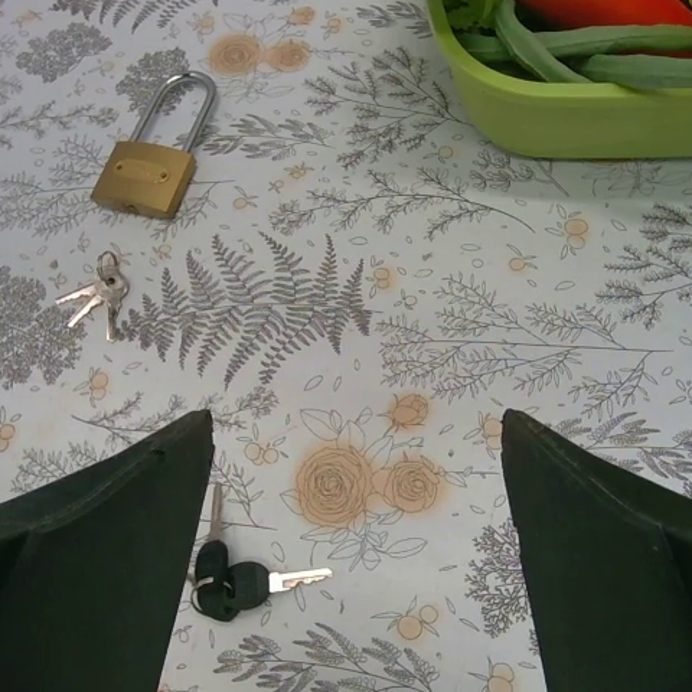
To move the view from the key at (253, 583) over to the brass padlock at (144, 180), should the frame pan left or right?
left
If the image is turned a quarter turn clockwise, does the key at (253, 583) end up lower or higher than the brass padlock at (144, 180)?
lower
